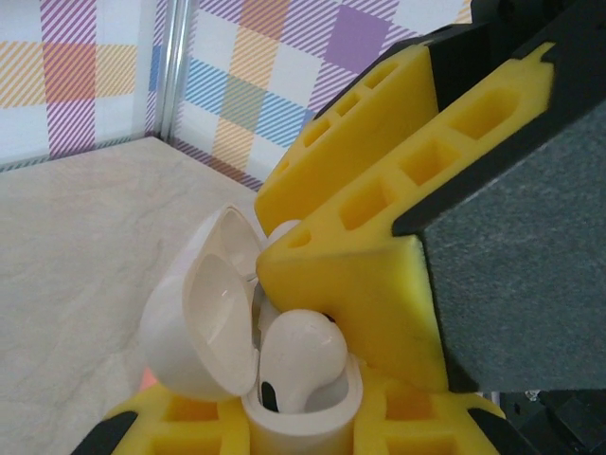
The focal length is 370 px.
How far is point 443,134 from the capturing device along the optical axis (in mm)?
61

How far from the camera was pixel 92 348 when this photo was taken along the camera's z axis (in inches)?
13.80

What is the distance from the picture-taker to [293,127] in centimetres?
71.2

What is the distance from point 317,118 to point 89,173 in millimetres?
580

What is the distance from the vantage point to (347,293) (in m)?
0.061

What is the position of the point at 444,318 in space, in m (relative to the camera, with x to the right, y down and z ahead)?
(0.021, 0.013, 0.054)

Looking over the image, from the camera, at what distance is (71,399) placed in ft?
1.011

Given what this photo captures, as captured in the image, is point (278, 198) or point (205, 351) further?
point (278, 198)

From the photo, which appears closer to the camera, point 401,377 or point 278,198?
point 401,377

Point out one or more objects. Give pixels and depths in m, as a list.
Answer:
- white charging case [305, 425]: 0.055 m

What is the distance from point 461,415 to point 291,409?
0.088ft

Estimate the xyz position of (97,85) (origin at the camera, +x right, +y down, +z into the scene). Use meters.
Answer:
(-0.341, -0.243, 0.626)

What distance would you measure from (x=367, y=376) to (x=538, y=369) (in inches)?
1.09

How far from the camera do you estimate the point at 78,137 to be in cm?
63.8

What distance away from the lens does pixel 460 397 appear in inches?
2.45

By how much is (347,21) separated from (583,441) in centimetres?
61.7

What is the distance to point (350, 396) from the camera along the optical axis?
0.060 meters

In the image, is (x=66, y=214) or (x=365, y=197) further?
(x=66, y=214)
